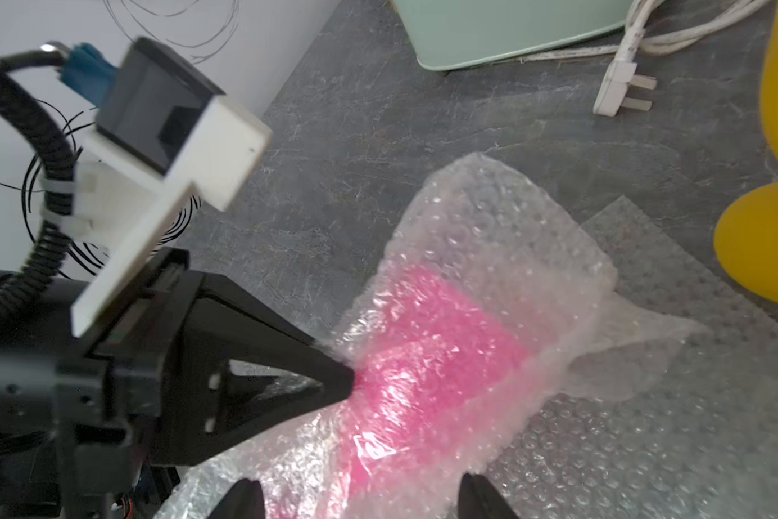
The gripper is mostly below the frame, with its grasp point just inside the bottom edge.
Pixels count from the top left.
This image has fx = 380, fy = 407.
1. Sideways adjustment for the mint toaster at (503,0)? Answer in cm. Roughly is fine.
12 centimetres to the right, more or less.
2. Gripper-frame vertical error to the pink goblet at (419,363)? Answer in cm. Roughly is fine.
Shift 2 centimetres down.
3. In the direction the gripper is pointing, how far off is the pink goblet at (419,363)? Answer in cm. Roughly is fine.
I'd say 8 centimetres.
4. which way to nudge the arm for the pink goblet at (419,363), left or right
My answer: right.
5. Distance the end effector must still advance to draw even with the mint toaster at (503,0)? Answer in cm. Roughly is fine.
Close to 31 centimetres.
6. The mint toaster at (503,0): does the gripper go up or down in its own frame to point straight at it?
Go up.
